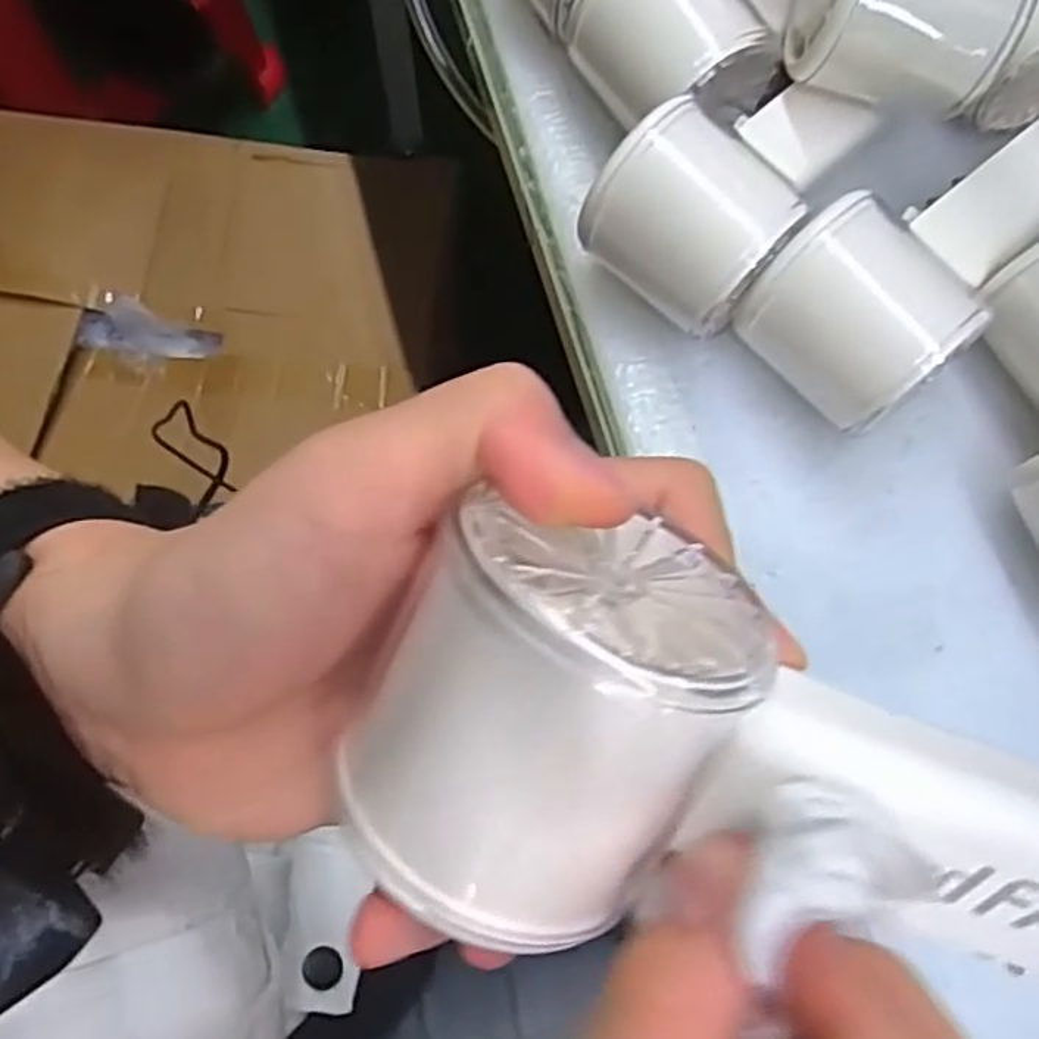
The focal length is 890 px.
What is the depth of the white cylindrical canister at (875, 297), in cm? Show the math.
Edge pixels: (783, 245), (925, 380)
True span ≈ 6.1 cm
Span in pixels = √((925 − 783)² + (380 − 245)²) = 196 px
Distance = focal length × true span / span in pixels = 890 × 6.1 / 196 = 27.7 cm
